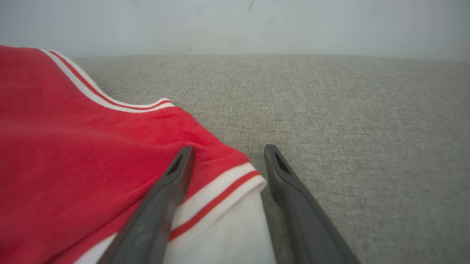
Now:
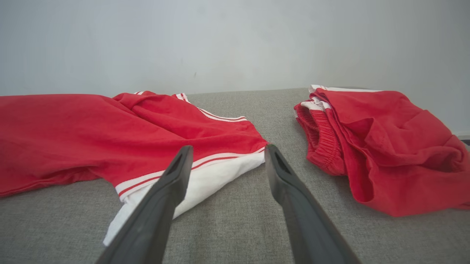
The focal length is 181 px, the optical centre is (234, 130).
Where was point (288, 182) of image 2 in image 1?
on the gripper
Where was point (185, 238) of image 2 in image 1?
out of view
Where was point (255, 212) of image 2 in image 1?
out of view
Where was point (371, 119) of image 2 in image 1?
out of view
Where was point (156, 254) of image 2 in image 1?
on the gripper
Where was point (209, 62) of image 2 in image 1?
out of view
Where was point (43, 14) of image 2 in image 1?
out of view
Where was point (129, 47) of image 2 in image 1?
out of view
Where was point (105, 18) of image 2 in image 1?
out of view
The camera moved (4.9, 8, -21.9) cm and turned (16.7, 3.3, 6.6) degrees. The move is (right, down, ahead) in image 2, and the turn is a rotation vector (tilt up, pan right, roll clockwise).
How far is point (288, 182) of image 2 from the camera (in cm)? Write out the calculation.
In image 1: it moves with the camera, so can't triangulate
Depth by eye ~ 7.9 cm
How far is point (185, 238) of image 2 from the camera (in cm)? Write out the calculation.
In image 1: out of view, so can't triangulate
Depth by eye ~ 14.3 cm
